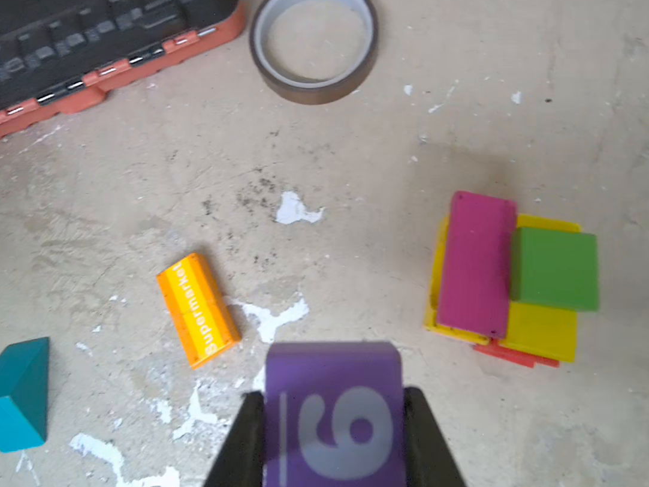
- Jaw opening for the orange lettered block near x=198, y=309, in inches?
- Around 1.3 inches across.
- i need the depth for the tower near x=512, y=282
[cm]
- Maybe 18.3 centimetres.
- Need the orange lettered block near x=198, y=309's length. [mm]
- Maybe 58 millimetres.
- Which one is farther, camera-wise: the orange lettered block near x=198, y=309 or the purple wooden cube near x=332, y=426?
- The orange lettered block sits farther back.
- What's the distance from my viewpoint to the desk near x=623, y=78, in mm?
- 267 millimetres, roughly.
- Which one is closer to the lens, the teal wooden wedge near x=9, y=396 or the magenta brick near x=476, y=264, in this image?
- the magenta brick
